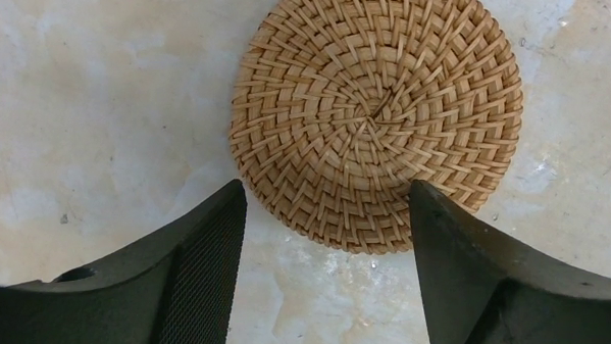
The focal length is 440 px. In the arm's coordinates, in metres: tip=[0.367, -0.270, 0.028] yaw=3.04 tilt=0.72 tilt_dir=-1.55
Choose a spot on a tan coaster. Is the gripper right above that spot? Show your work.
Tan coaster: pixel (376, 104)
Spot straight below the gripper: (328, 188)
Gap right in the image ≈ 0.016 m
Gap up in the image ≈ 0.030 m
Image right, in the arm's axes = (cos(yaw), sin(yaw)) = (cos(3.04), sin(3.04)) = (-0.995, 0.101)
Image up, in the arm's axes = (-sin(yaw), cos(yaw)) = (-0.101, -0.995)
Move = gap right × image right + gap up × image up = 0.016 × (-0.995, 0.101) + 0.030 × (-0.101, -0.995) = (-0.019, -0.028) m
New position = tip + move = (0.367, -0.270) + (-0.019, -0.028) = (0.348, -0.298) m
Length of the move = √((-0.019)² + (-0.028)²) = 0.034 m
Lined up (within 0.02 m)? 0.034 ≥ 0.02, so no
